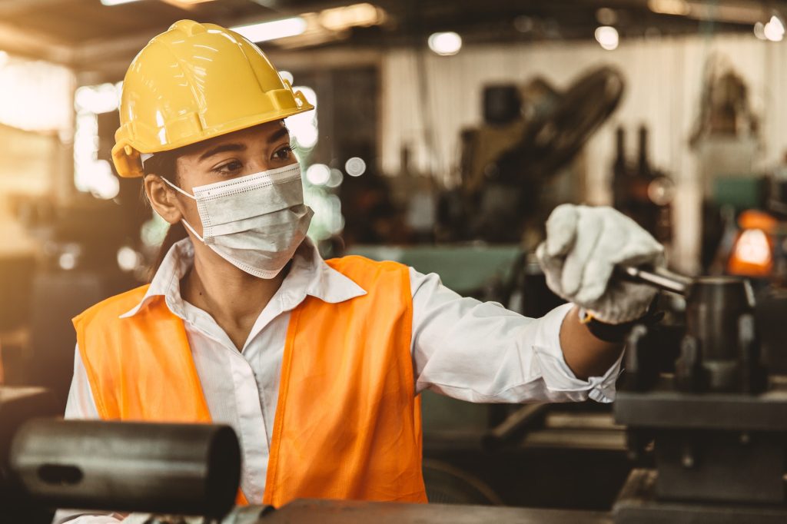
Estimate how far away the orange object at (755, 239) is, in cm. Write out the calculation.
Edges: (753, 209), (753, 277)
True span ≈ 30.4 cm
Span in the image = 277 - 209 = 68 px
Focal length ≈ 850 px
Depth = focal length × true span / span in the image = 850 × 30.4 / 68 = 380.0 cm
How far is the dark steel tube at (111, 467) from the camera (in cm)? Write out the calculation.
Edges: (10, 465), (241, 472)
True span ≈ 21.8 cm
Span in the image = √((241 - 10)² + (472 - 465)²) = 231 px
Depth = focal length × true span / span in the image = 850 × 21.8 / 231 = 80.2 cm
